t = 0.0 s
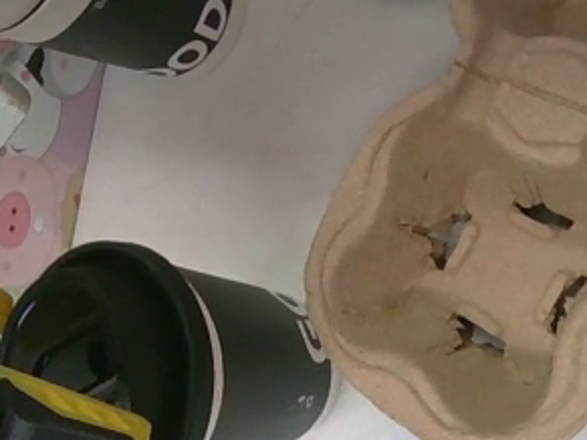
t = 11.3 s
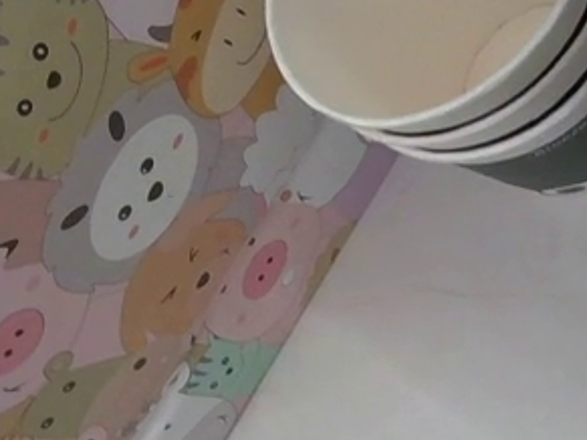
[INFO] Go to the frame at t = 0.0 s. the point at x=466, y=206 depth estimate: 28.6cm.
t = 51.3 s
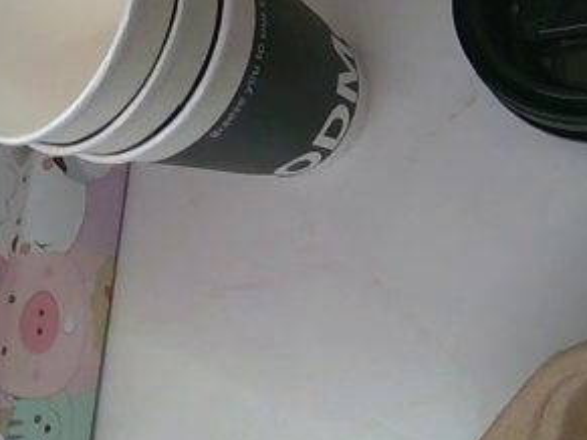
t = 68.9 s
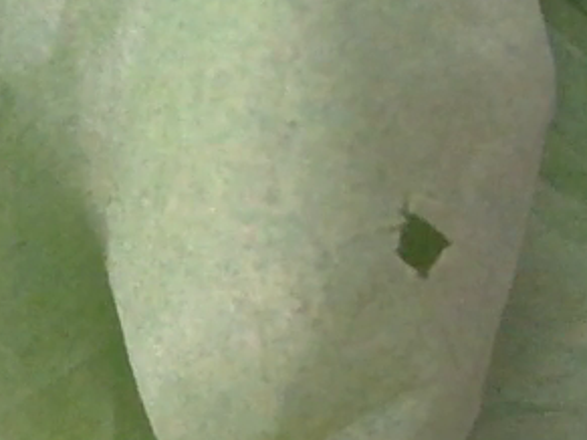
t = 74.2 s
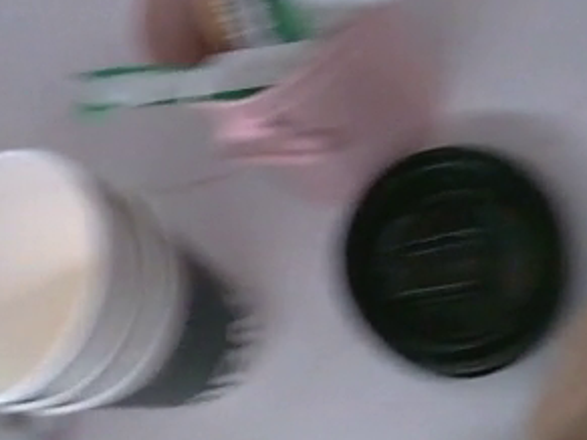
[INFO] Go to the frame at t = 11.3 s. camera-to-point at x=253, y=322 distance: 34.4cm.
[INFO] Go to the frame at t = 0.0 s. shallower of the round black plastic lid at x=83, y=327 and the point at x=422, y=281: The round black plastic lid at x=83, y=327.
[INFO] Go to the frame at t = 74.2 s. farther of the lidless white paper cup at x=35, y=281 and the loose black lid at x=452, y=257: The loose black lid.
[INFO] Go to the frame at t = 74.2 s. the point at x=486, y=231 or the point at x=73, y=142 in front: The point at x=486, y=231.
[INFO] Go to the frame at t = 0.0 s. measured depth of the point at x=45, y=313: 25.1cm.
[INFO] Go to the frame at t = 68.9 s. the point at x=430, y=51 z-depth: 6.0cm.
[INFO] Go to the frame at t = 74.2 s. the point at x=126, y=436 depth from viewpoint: 38.7cm.
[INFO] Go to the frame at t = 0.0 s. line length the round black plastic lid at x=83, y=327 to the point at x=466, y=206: 13.9cm.
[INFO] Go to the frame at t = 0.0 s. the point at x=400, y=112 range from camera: 26.2cm.
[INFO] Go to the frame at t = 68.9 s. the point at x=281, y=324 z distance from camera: 6.0cm.
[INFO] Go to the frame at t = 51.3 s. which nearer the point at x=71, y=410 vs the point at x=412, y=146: The point at x=412, y=146.
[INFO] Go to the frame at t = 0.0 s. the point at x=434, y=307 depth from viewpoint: 28.7cm.
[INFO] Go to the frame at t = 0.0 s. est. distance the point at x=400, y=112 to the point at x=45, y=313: 13.2cm.
